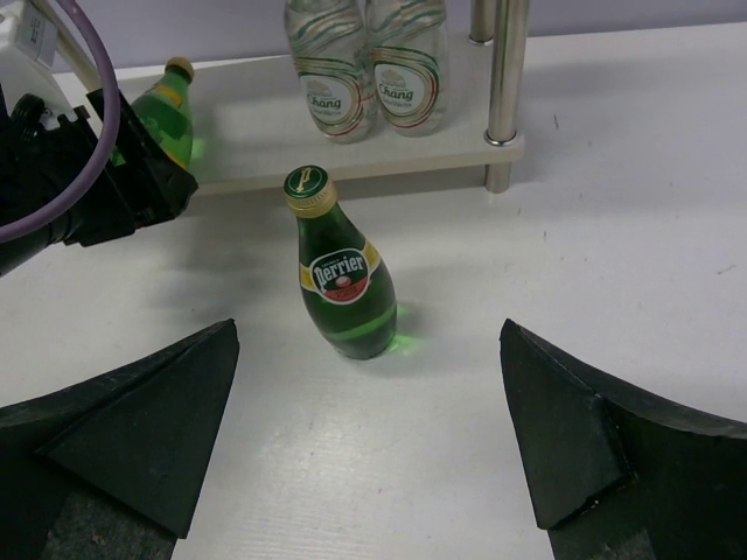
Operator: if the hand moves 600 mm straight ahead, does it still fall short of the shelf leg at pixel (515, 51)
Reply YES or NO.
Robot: NO
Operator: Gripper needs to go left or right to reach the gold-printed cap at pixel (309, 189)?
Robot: The gold-printed cap at pixel (309, 189)? left.
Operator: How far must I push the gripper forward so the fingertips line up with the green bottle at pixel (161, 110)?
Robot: It's 293 mm.
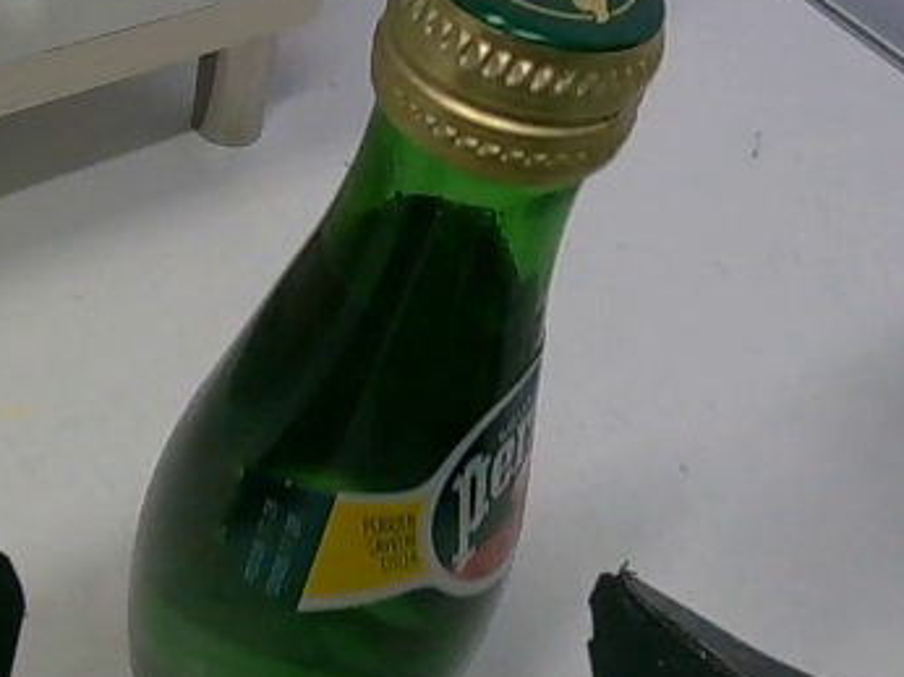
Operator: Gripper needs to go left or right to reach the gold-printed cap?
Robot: The gold-printed cap? right.
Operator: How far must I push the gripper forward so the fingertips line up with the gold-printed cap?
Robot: It's 7 mm.
